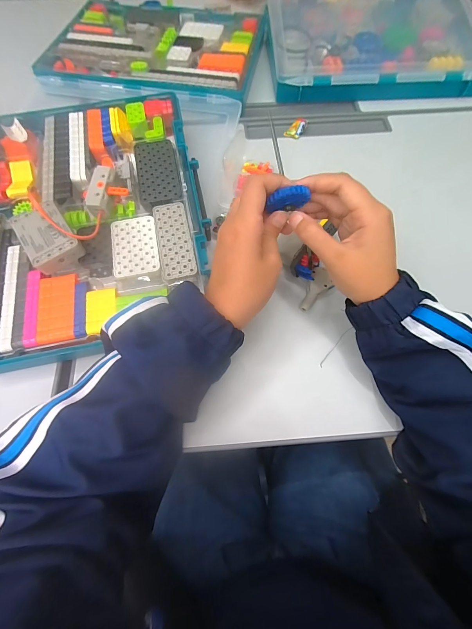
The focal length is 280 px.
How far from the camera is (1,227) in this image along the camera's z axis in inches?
12.77

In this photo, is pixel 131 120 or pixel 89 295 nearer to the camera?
pixel 89 295

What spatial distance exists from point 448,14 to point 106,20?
2.087ft

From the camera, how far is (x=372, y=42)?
1.649ft

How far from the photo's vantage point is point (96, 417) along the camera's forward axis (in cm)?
21.8

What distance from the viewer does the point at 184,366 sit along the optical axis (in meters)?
0.23

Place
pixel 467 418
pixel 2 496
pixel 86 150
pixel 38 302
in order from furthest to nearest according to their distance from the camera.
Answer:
1. pixel 86 150
2. pixel 38 302
3. pixel 467 418
4. pixel 2 496

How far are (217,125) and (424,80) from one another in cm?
35.5

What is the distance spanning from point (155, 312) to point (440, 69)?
2.036 ft

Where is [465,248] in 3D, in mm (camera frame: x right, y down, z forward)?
(419, -121, 514)

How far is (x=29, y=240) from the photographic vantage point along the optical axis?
300 mm

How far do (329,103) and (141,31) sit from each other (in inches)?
14.94

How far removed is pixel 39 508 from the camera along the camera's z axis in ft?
0.66

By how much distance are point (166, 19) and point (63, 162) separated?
0.42 meters

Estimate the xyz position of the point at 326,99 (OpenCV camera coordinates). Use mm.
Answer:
(155, -367, 481)

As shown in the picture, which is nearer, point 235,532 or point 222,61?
point 235,532

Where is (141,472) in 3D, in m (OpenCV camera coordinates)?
(-0.078, 0.130, 0.232)

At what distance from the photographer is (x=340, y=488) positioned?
0.40 metres

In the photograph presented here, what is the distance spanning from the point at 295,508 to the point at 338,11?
0.88 metres

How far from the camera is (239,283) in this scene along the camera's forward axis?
0.767ft

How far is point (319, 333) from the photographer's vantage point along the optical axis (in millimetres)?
327

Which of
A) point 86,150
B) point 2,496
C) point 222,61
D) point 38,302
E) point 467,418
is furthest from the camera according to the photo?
point 222,61
